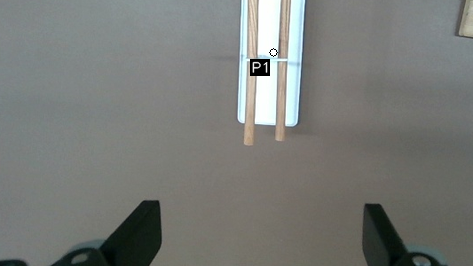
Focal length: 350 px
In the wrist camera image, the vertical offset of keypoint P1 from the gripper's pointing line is 9 centimeters up.
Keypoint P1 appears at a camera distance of 55 centimeters.
